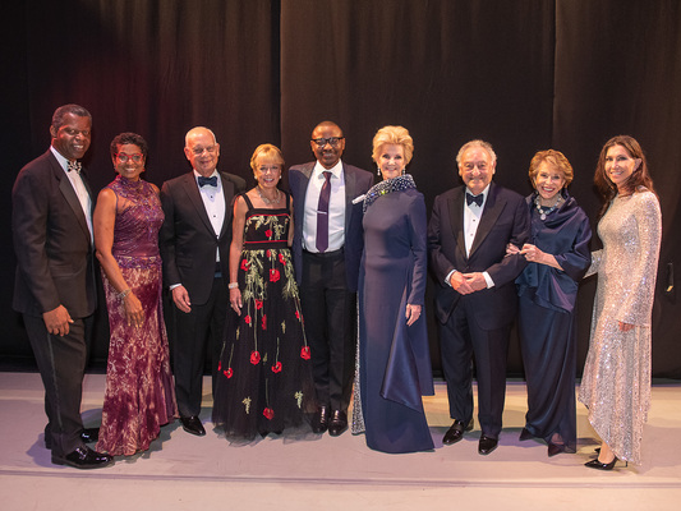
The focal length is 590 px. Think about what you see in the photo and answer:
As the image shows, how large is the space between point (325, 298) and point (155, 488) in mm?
1424

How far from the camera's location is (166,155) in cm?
472

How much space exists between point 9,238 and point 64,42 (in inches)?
68.8

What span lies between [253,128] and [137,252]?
1.73 meters

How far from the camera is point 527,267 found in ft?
11.0

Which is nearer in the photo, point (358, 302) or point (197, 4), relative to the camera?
point (358, 302)

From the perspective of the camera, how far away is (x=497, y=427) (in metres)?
3.43

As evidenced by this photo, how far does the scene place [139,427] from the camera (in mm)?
3273

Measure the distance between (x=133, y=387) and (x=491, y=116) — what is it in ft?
10.4

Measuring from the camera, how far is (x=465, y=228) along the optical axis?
3.39 m

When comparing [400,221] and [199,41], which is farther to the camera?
[199,41]

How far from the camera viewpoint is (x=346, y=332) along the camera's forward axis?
3.65 meters

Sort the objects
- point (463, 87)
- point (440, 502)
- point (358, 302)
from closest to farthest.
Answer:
point (440, 502), point (358, 302), point (463, 87)

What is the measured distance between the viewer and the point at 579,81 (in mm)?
4471

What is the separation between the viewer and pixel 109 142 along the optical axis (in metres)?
4.78

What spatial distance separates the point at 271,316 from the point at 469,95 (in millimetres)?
2349

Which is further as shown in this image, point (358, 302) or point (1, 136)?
point (1, 136)

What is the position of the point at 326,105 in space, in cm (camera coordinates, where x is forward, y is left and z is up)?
(455, 11, 116)

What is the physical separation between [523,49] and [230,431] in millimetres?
3436

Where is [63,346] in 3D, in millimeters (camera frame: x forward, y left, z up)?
(3101, 1458, -480)

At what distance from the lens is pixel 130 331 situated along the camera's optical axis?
3.27 meters

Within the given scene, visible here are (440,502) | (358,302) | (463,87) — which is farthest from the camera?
(463,87)

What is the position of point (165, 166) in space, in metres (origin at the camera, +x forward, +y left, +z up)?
(4.74, 1.41, 0.71)
